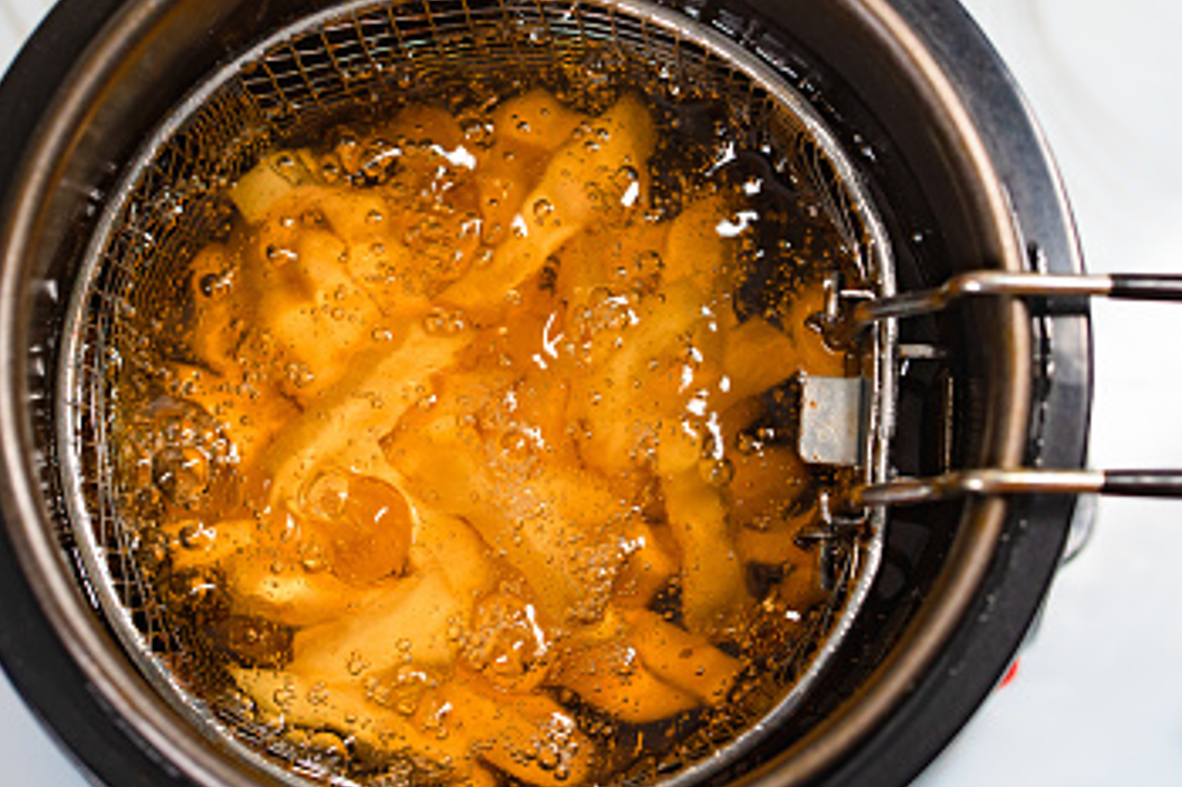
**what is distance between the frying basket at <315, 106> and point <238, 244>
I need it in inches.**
1.2

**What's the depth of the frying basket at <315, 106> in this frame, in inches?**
16.0

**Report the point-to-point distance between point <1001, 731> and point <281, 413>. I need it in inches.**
6.9

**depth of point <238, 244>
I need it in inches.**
15.7

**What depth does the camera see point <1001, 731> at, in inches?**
17.9

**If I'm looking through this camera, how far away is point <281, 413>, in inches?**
15.4

